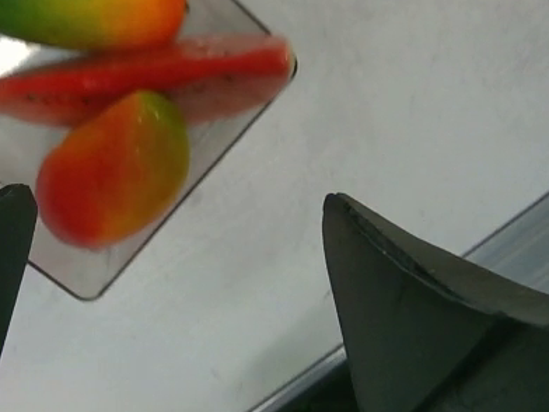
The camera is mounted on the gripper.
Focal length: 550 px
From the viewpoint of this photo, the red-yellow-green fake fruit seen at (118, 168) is 23.6 centimetres away.
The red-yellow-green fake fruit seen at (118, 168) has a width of 5.4 centimetres.
